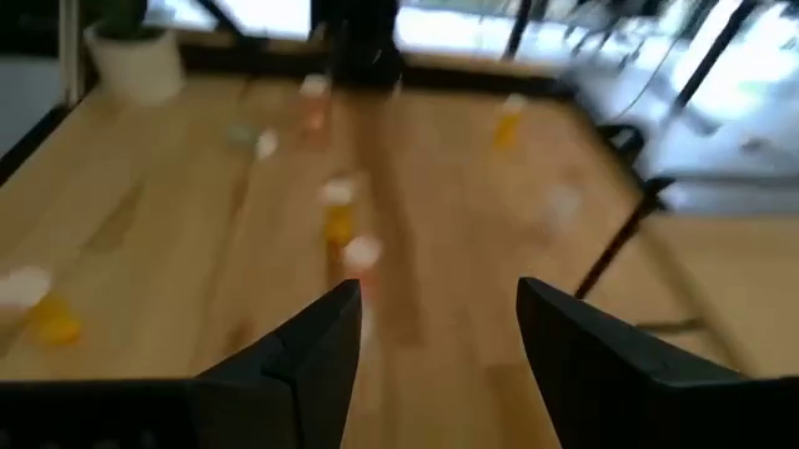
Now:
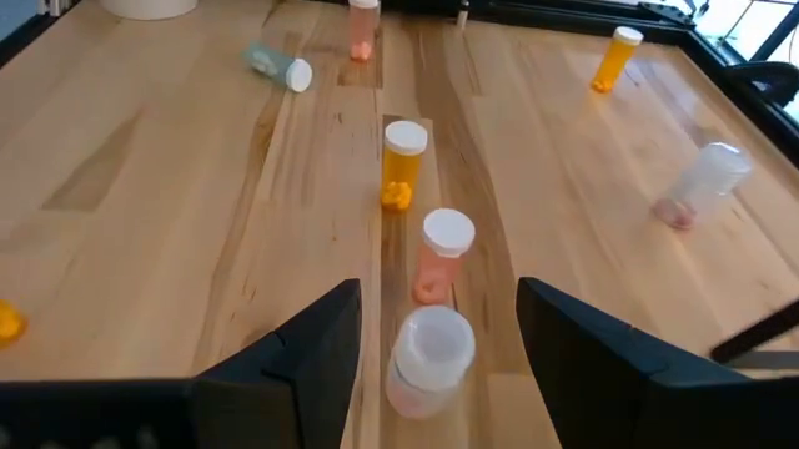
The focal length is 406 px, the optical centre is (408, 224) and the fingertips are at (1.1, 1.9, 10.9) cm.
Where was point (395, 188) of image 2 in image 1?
[336, 227]
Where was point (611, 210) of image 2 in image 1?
[495, 232]
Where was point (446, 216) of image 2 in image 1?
[376, 244]
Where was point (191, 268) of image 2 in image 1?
[188, 292]
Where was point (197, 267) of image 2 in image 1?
[192, 290]
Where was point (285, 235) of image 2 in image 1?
[256, 264]
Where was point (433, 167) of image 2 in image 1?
[368, 210]
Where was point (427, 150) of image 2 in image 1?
[363, 197]
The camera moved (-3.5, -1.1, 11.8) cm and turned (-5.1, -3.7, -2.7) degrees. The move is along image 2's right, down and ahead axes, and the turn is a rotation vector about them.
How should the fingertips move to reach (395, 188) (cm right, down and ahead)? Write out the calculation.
Same point in image 1: (336, 227)
Lens distortion: small
Corrected for the turn = (336, 227) rotated by (5.1, 3.7, 2.7) degrees = (363, 188)
Shift in x = 363 - 395 = -32 px
Pixels from centre = 363 - 408 = -45 px
Depth = (focal length * move right - pixels from centre * move ahead) / shift = (406 * (-3.5) - (-45) * 11.8) / (-32) = (-1421 - (-531)) / (-32) = -890 / (-32) = 27.8 cm
Right of the camera = (x - centre x) * depth / focal length = (395 - 408) * 27.8 / 406 = -0.9 cm
Down from the camera = (y - centre y) * depth / focal length = (188 - 224) * 27.8 / 406 = -2.5 cm
From the fingertips = (right, down, depth) - fingertips = (-0.9, -2.5, 27.8) - (1.1, 1.9, 10.9) = (-2.0, -4.4, 16.9) cm
Is that point where the fingertips would close? no
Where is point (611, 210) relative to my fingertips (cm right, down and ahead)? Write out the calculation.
Same point in image 1: (495, 232)
Lens distortion: small
Corrected for the turn = (495, 232) rotated by (5.1, 3.7, 2.7) degrees = (523, 200)
Shift in x = 523 - 611 = -88 px
Pixels from centre = 523 - 408 = 115 px
Depth = (focal length * move right - pixels from centre * move ahead) / shift = (406 * (-3.5) - 115 * 11.8) / (-88) = (-1421 - 1357) / (-88) = -2778 / (-88) = 31.6 cm
Right of the camera = (x - centre x) * depth / focal length = (611 - 408) * 31.6 / 406 = 15.8 cm
Down from the camera = (y - centre y) * depth / focal length = (210 - 224) * 31.6 / 406 = -1.1 cm
From the fingertips = (right, down, depth) - fingertips = (15.8, -1.1, 31.6) - (1.1, 1.9, 10.9) = (14.7, -3.0, 20.7) cm
Is that point where the fingertips would close? no
